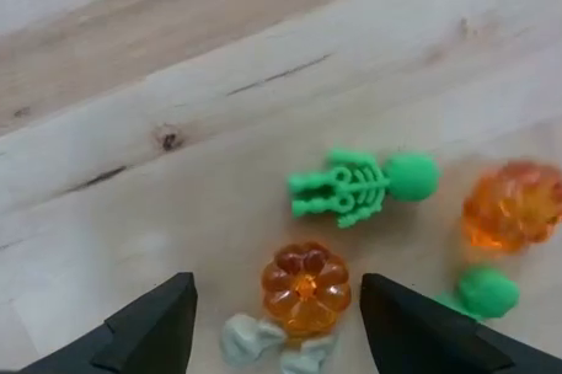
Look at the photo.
[request] which side of the image does the small green blob need to move toward to line up with the gripper?
[reply] left
[request] What camera-frame translation would place the small green blob at x=488, y=292 exactly where the orange pumpkin trinket at x=305, y=288 is (left/right, up/down, forward/back)? Give it in centimetres. A rough figure will do.
[reply] left: 5 cm; up: 0 cm; forward: 0 cm
